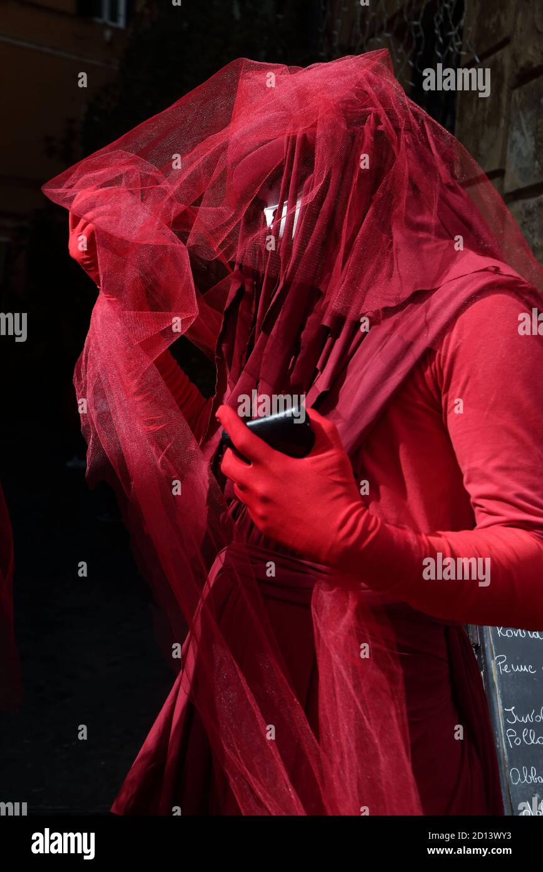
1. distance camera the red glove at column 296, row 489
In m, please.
Looks like 1.246m.
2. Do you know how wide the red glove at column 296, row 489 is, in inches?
The red glove at column 296, row 489: about 4.2in.
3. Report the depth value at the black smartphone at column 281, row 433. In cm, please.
Estimated at 125.2cm.
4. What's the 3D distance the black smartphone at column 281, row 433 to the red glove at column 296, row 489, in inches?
It's about 2.1in.
